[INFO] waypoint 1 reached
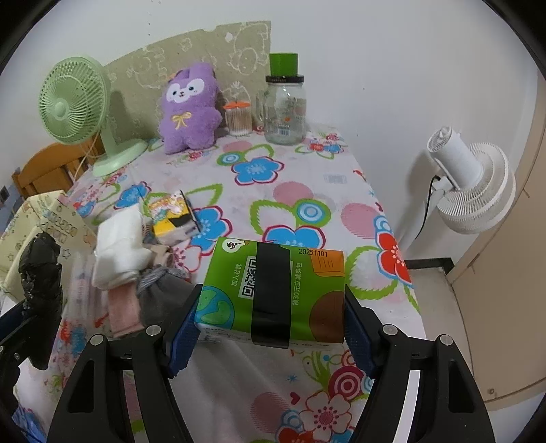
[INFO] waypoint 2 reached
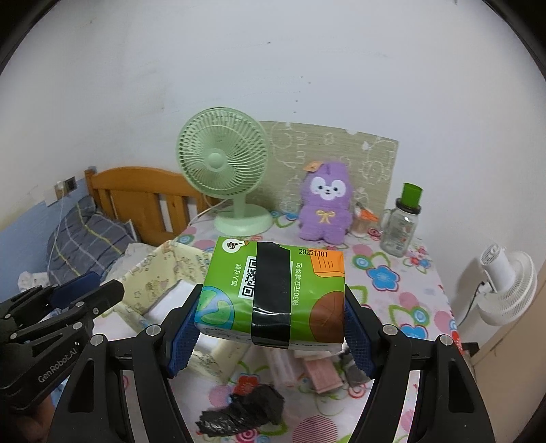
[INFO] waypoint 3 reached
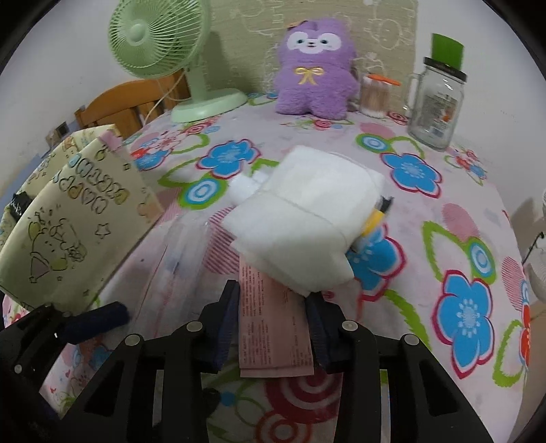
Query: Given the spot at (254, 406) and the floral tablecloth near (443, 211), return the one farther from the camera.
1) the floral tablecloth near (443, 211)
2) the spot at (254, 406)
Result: 1
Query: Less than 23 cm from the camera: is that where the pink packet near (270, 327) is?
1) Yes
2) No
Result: 1
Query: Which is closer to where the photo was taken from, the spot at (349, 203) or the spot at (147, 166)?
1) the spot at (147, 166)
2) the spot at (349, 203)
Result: 2
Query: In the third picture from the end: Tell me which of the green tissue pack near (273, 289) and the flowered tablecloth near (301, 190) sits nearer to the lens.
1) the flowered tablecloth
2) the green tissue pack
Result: 2
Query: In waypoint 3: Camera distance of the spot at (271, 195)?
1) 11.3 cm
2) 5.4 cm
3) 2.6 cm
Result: 1
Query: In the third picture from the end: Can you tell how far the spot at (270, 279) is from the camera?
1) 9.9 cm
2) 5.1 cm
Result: 1
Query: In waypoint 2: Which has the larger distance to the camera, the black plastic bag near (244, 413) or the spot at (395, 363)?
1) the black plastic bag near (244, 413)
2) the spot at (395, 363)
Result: 1
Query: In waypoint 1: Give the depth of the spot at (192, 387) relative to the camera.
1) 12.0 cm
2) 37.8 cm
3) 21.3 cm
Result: 1
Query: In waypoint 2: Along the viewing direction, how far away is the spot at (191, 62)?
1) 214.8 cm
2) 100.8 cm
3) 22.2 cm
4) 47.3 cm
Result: 4
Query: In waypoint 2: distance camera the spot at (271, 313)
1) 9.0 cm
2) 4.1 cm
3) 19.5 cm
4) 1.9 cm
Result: 1
